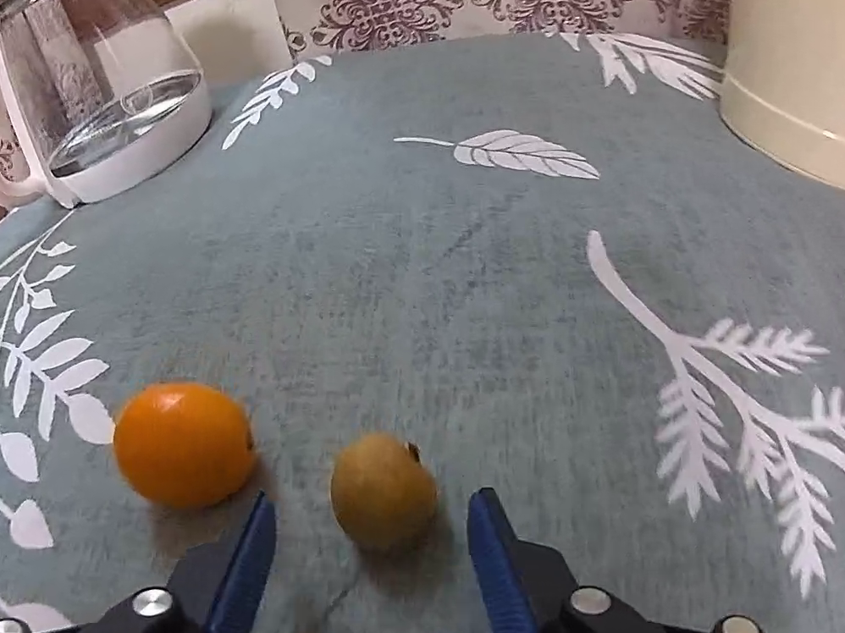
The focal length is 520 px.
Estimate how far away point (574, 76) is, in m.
0.28
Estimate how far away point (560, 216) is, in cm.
19.0
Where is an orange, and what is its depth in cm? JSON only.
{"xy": [184, 443], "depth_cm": 13.2}
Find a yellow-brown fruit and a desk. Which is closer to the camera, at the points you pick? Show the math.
Yellow-brown fruit: pixel (383, 492), depth ≈ 11.7 cm
Desk: pixel (461, 251), depth ≈ 19.1 cm
Compare the depths: 11.7 < 19.1
Closer: yellow-brown fruit
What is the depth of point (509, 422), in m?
0.14
